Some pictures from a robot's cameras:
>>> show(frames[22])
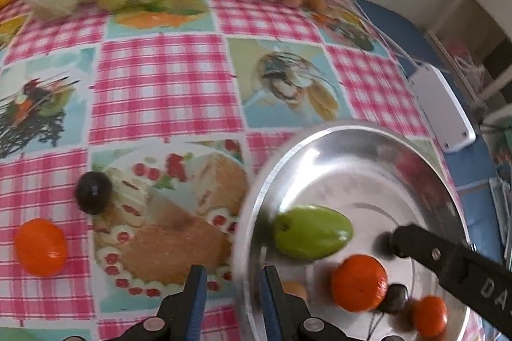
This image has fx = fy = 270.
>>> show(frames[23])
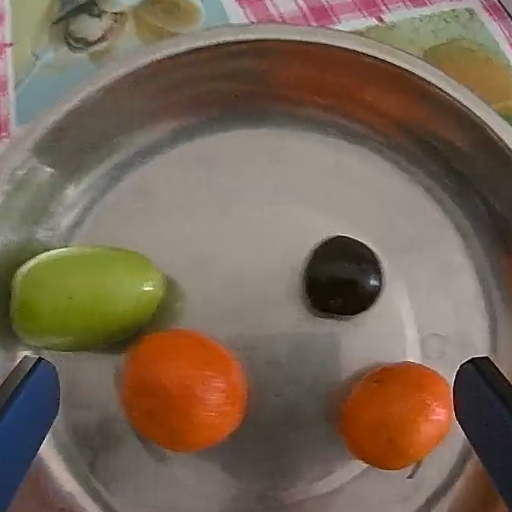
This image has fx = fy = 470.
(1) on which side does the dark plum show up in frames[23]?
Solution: right
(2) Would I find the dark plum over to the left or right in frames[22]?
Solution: left
